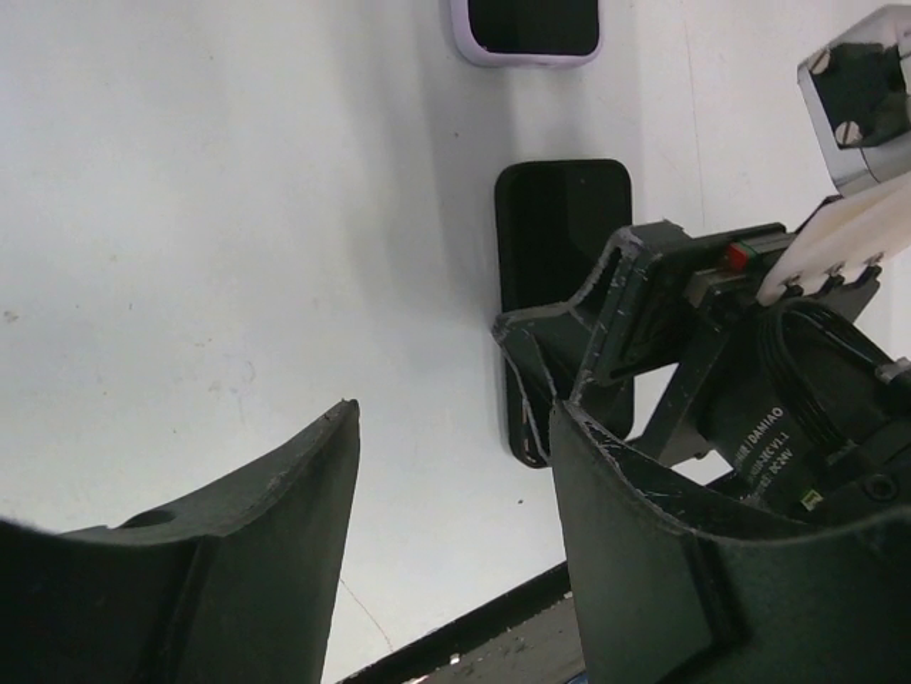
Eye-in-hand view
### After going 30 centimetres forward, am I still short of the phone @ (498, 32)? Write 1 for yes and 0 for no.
0

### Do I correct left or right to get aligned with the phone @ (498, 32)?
right

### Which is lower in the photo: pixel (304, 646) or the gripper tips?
pixel (304, 646)

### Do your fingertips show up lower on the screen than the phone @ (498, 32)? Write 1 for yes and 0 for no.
1

